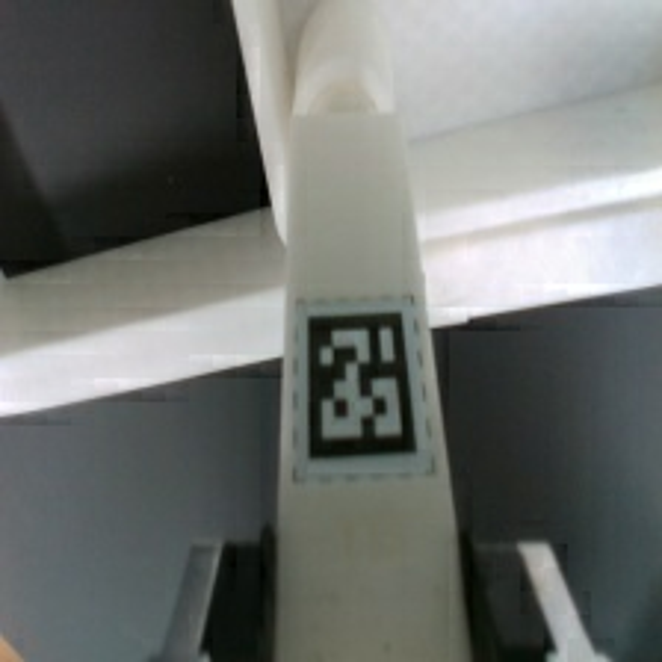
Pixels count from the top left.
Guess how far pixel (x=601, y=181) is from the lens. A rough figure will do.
15 cm

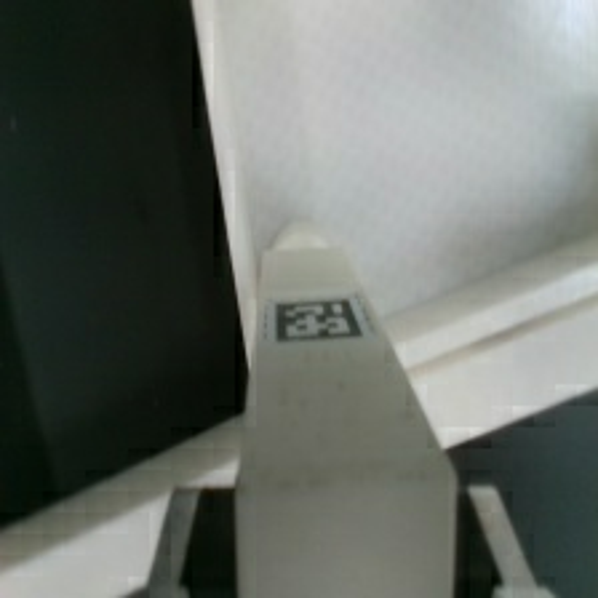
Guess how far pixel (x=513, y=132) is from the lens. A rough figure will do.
19 cm

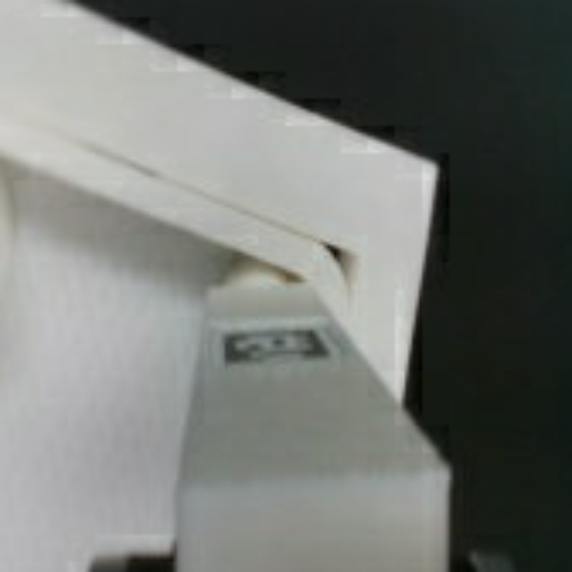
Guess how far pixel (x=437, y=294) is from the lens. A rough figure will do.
20 cm

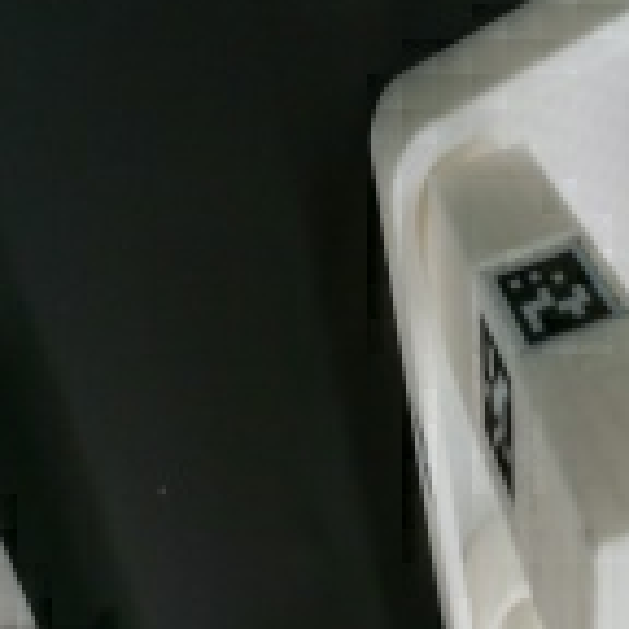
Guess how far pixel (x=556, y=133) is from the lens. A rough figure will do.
24 cm

